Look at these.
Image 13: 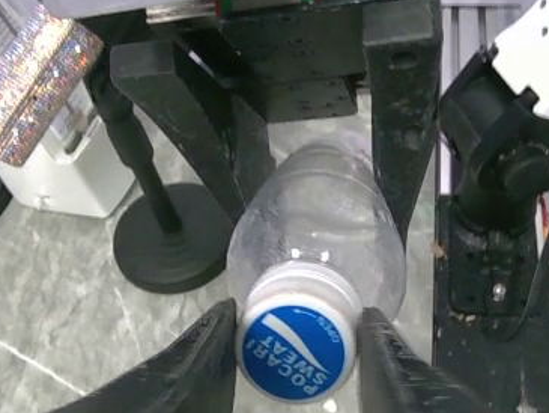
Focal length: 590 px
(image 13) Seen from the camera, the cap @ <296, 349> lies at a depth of 136 millimetres.
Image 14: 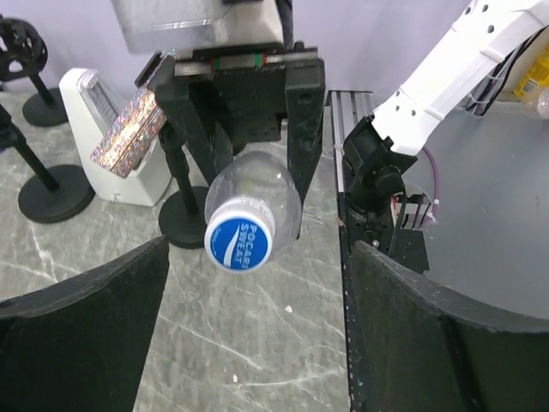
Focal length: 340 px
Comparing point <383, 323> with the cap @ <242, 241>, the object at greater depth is the cap @ <242, 241>.
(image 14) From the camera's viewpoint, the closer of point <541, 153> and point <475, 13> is point <475, 13>.
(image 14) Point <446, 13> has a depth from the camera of 575 millimetres.
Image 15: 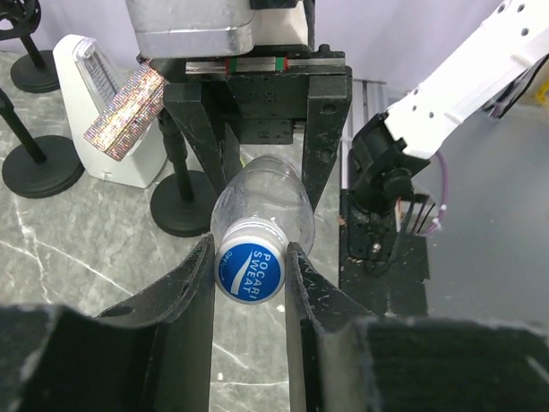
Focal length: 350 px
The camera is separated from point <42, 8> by 629 millimetres.
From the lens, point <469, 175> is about 587 millimetres away.
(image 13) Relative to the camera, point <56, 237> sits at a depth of 545 millimetres.
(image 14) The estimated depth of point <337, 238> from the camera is 507 millimetres.
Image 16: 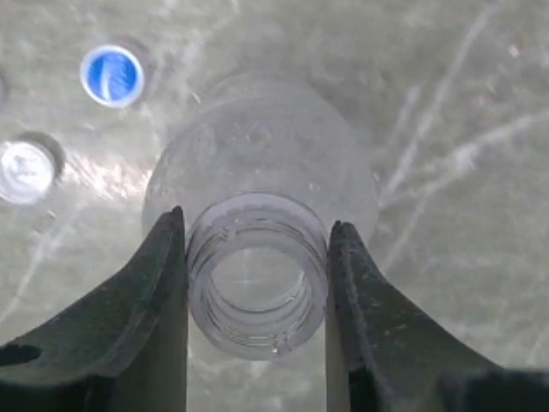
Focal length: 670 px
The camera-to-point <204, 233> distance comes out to 137 millimetres.
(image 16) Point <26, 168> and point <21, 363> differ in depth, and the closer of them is point <21, 363>.
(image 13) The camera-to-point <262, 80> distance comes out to 209 millimetres.
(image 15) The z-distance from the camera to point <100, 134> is 305 millimetres.
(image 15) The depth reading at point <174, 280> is 95 millimetres.
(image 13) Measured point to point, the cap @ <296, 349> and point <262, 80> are 106 millimetres apart.
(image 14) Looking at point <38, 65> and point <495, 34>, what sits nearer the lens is point <495, 34>.
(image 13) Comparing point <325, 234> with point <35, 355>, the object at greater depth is point <35, 355>.
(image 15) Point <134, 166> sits 486 millimetres from the camera.
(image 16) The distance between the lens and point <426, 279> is 369 millimetres.
